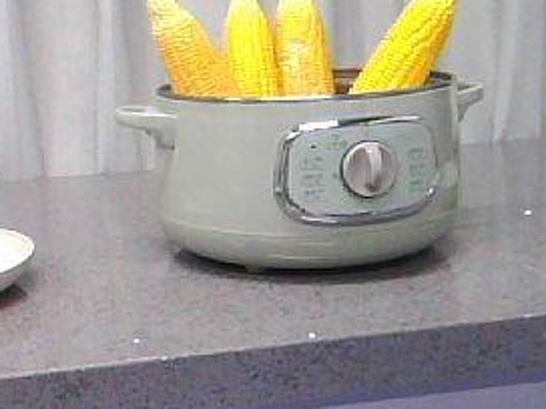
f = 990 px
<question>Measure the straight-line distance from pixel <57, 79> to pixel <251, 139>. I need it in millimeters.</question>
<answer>About 528 millimeters</answer>
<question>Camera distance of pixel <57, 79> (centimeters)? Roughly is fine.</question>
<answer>About 116 centimeters</answer>
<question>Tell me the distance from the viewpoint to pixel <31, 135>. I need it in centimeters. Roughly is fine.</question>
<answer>About 116 centimeters</answer>
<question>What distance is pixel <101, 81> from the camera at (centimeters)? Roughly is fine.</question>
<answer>About 116 centimeters</answer>
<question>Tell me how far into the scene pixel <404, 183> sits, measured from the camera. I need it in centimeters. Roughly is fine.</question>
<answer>About 72 centimeters</answer>
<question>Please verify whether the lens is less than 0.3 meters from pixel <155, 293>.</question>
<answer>No</answer>
